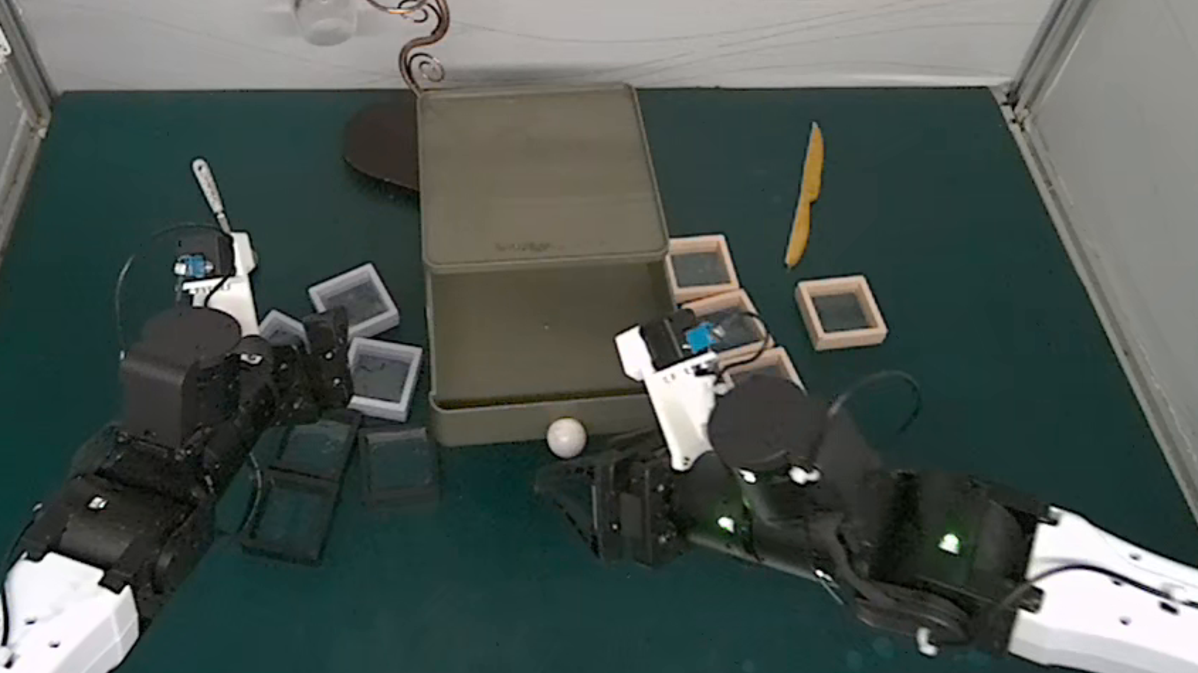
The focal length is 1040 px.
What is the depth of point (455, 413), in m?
0.761
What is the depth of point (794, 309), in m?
1.053
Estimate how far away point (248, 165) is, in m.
1.171
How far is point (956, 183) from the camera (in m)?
1.170
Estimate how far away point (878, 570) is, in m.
0.540
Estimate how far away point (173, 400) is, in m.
0.581
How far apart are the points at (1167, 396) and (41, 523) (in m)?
1.037
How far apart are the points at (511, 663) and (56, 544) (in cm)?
42.0
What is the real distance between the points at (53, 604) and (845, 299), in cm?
79.1
